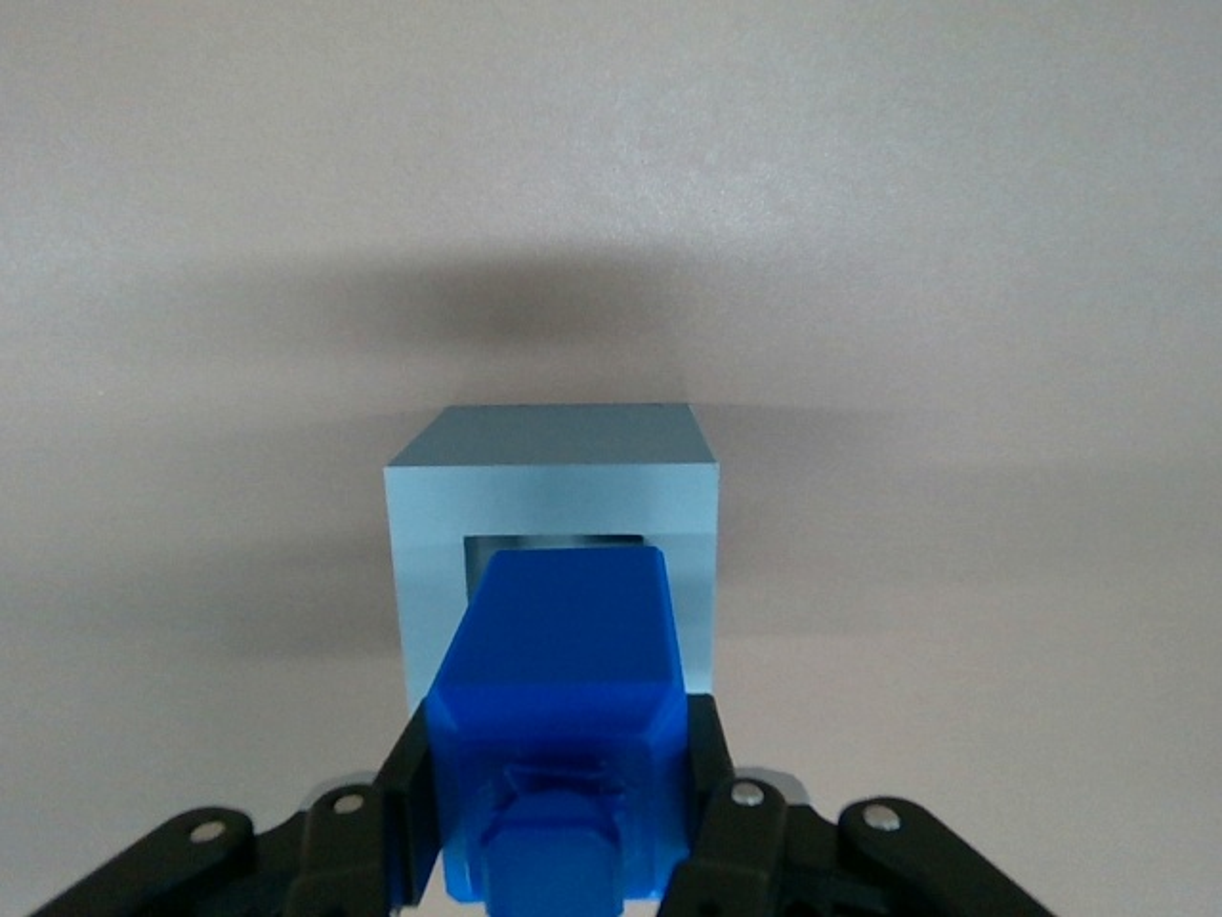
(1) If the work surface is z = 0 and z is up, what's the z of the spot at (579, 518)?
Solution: Its height is 7.9 centimetres.
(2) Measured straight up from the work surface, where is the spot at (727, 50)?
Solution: It's 0.0 centimetres up.
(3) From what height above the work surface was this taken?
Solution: It's 26.9 centimetres up.
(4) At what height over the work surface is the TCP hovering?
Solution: The tips are 13.5 centimetres up.
